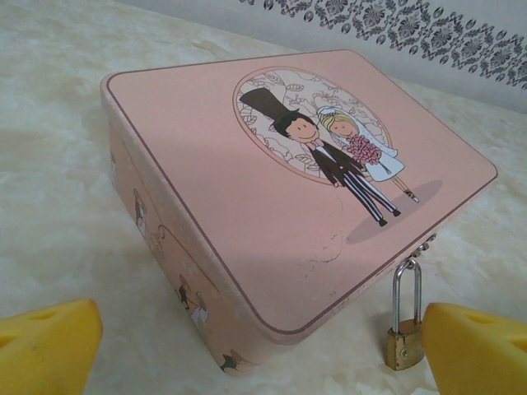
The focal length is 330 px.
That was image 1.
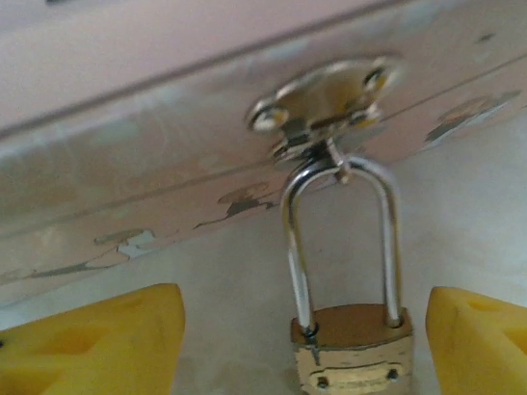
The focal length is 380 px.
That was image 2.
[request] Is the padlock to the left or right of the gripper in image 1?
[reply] right
